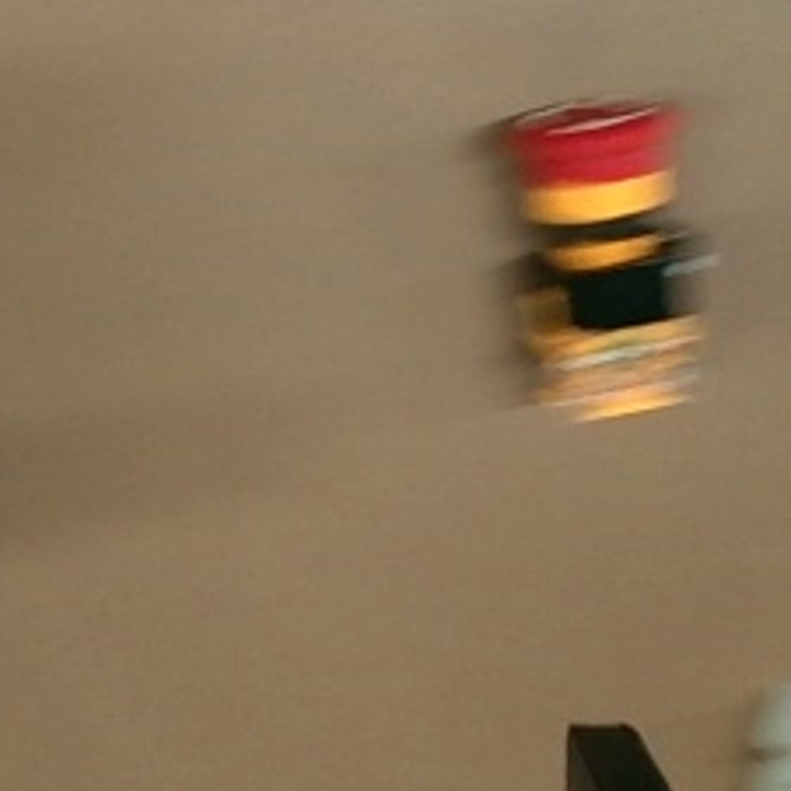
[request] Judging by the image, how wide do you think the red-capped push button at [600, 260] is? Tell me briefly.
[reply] Around 4.8cm across.
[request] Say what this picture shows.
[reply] It shows a motion-blurred red, yellow and black object on a plain brownish surface, with a dark piece at the bottom edge and a pale shape in the corner.
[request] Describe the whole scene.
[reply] A blurred object with a red top, yellow bands and a black middle sits in the upper right on a plain brownish surface. A dark piece, probably part of the gripper, pokes in at the bottom edge, and a pale object is partly visible in the lower right corner. The rest of the surface is empty.
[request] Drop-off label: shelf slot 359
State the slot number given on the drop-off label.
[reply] The slot number is 359.
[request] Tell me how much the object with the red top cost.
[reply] I can't tell its price from the photo.
